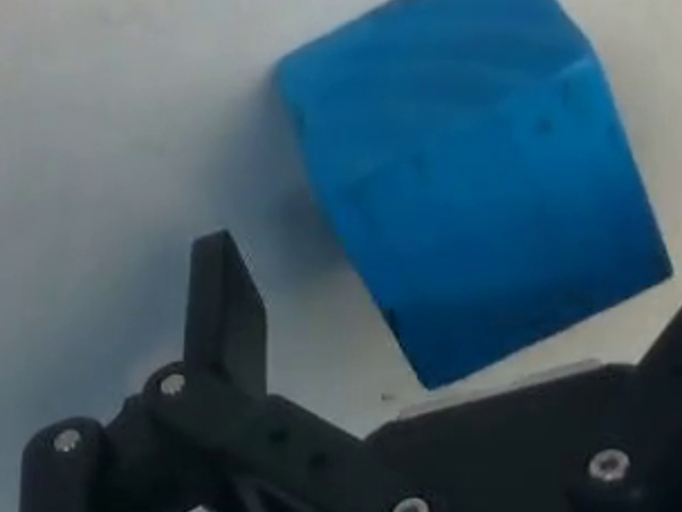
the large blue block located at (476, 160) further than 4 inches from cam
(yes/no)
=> yes
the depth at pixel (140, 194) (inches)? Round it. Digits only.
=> 11
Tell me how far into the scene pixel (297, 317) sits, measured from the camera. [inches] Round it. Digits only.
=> 12
